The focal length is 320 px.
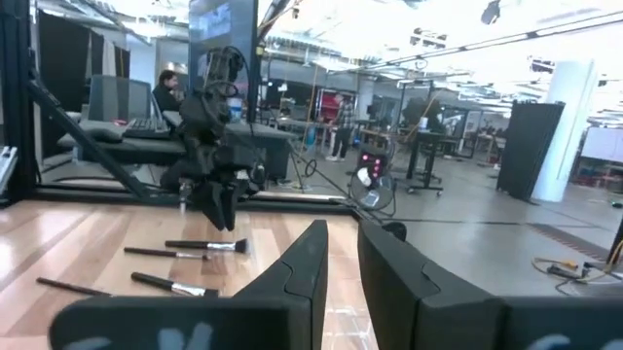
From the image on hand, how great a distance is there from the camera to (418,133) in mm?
4909

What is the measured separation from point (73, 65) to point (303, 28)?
3142 mm

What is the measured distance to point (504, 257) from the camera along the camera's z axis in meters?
2.864

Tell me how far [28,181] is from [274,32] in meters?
4.943

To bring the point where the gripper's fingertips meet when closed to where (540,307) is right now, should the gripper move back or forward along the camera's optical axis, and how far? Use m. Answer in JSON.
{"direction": "back", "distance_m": 0.074}

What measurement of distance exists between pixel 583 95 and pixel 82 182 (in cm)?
596.7

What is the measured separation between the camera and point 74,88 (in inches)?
138.07

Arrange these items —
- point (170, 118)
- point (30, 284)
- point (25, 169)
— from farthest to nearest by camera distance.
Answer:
point (170, 118), point (25, 169), point (30, 284)

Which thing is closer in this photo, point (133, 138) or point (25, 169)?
point (25, 169)

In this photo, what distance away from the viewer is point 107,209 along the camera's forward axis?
64.8 cm

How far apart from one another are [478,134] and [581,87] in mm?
1459

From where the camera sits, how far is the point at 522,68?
491.1cm

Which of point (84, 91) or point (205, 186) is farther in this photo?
point (84, 91)

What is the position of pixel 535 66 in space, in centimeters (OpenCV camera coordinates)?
(347.6, -170.8, 487.4)

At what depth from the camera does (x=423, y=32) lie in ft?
16.355

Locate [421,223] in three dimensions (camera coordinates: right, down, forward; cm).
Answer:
(119.0, 51.2, 346.0)

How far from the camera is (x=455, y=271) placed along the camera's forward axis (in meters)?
2.461

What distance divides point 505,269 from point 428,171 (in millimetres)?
2455

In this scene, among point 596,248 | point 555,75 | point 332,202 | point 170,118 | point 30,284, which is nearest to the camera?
point 30,284

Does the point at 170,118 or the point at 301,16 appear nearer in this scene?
the point at 170,118

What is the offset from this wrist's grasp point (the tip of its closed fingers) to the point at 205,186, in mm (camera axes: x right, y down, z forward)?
(-182, -3, 401)

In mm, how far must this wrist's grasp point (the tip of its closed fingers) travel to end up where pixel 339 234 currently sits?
597

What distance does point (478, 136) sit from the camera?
17.131 ft

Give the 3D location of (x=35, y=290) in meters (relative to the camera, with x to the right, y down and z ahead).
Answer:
(-0.337, 0.139, 0.382)

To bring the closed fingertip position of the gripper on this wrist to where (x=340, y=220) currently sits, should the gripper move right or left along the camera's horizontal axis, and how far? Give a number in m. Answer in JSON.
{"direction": "right", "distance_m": 0.059}

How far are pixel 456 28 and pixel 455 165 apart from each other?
7.167 ft

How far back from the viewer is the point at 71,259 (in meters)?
0.456
